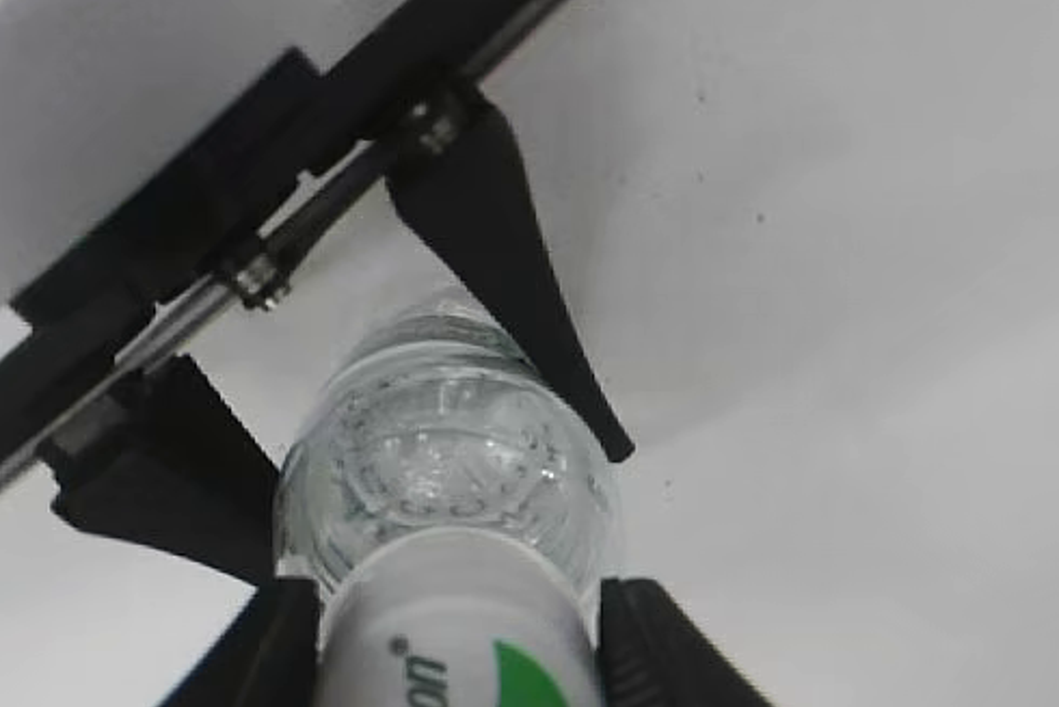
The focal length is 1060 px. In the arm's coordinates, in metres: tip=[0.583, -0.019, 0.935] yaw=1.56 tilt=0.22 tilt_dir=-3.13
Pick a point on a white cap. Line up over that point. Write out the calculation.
White cap: at (459, 701)
Going straight down, the gripper lands at: (461, 661)
Gap right in the image ≈ 0.000 m
Gap up in the image ≈ 0.003 m
Image right, in the arm's axes = (cos(yaw), sin(yaw)) = (cos(1.56), sin(1.56)) = (0.011, 1.000)
Image up, in the arm's axes = (-sin(yaw), cos(yaw)) = (-1.000, 0.011)
Move = gap right * image right + gap up * image up = 0.000 * (0.011, 1.000) + 0.003 * (-1.000, 0.011) = (-0.003, 0.000) m
New position = tip + move = (0.583, -0.019) + (-0.003, 0.000) = (0.580, -0.019) m
Length of the move = sqrt((-0.003)^2 + 0.000^2) = 0.003 m
Lined up to begin with (within 0.02 m)? 0.003 < 0.02, so yes
